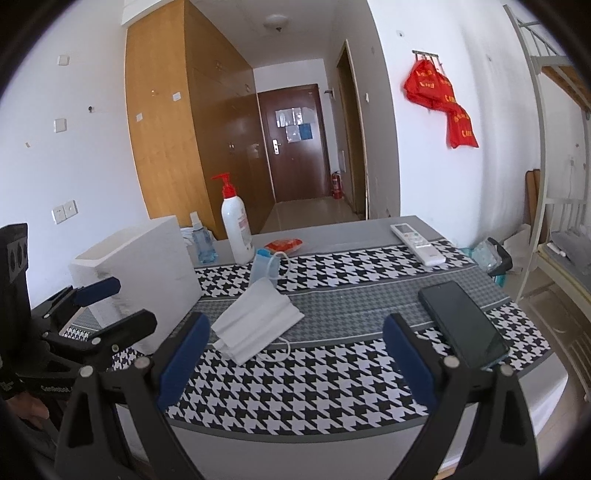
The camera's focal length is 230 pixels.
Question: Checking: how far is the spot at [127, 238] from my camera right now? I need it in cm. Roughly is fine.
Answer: About 37 cm

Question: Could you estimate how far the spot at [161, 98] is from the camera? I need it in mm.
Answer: About 1119 mm

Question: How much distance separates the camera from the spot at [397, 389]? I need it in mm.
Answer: About 186 mm

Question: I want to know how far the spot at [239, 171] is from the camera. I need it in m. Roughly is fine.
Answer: About 2.17 m

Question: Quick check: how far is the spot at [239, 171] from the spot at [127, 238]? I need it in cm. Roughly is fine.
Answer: About 198 cm

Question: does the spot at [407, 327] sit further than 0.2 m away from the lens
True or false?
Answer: False

